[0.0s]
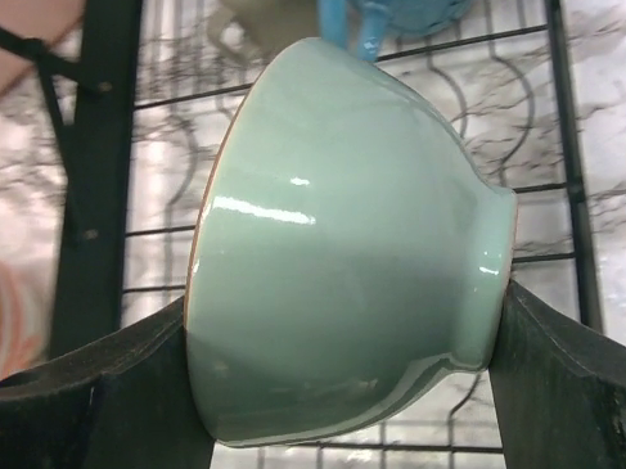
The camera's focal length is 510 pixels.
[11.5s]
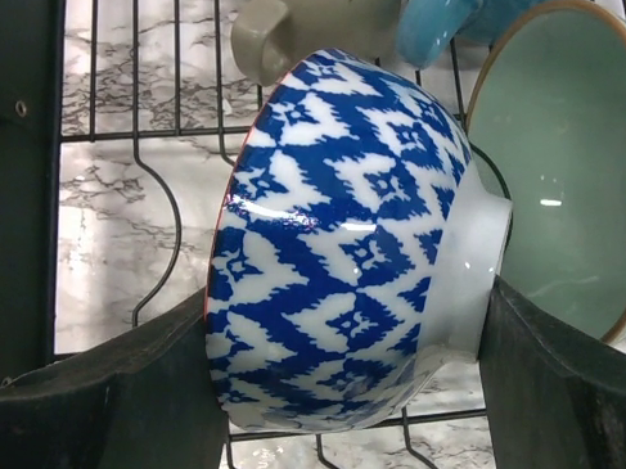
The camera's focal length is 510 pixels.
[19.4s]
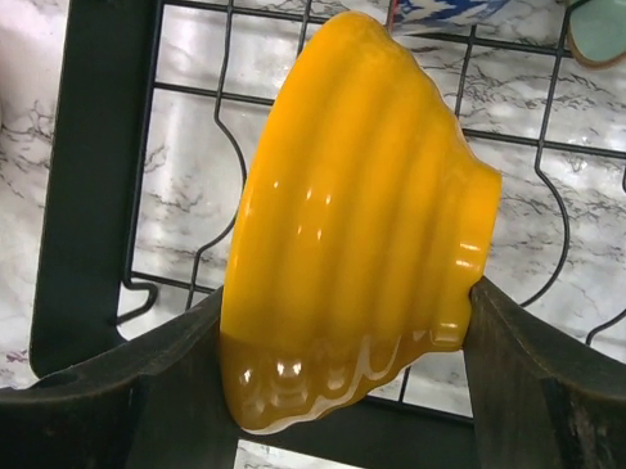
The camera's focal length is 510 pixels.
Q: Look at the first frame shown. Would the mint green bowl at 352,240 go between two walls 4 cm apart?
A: Nope
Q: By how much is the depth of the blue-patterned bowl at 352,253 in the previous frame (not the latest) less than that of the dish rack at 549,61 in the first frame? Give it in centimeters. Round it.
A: 19
